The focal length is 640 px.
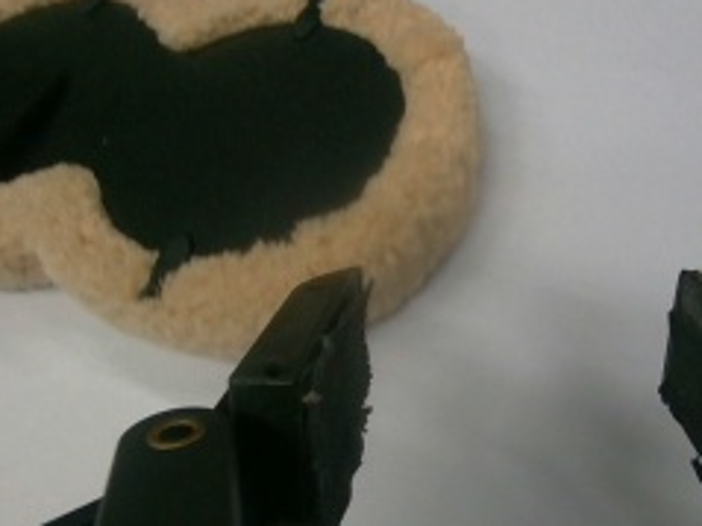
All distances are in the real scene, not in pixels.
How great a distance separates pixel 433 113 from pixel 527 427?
8.5cm

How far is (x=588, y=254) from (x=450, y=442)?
0.064m

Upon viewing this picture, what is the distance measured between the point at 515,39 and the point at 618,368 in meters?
0.128

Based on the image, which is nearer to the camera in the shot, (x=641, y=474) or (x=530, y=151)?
(x=641, y=474)

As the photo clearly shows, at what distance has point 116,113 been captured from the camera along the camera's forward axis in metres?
0.204

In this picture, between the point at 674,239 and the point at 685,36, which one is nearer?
the point at 674,239

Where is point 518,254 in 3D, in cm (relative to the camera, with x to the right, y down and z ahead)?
(4.7, -0.3, 17.4)

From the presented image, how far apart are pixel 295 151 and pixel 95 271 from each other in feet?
0.192

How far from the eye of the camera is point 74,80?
0.220 metres

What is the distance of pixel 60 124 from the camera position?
0.207 meters

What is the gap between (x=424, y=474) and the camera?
0.486 ft

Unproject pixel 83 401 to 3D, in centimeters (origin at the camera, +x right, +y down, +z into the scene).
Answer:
(-7.1, 3.8, 18.5)

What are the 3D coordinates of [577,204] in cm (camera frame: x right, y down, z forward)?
(6.5, -1.7, 17.8)

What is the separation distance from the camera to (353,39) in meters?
0.197

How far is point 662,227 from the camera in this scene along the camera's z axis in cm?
16.7

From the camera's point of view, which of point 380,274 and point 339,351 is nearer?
point 339,351

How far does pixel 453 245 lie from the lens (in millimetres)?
181

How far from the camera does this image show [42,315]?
0.673ft

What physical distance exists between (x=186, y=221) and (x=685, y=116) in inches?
5.89

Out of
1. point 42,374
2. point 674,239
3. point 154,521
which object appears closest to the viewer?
point 154,521

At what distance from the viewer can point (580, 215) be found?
0.577ft

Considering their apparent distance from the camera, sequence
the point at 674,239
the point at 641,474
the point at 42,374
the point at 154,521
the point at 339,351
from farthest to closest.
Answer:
the point at 42,374
the point at 674,239
the point at 641,474
the point at 339,351
the point at 154,521

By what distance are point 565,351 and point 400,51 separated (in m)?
0.097
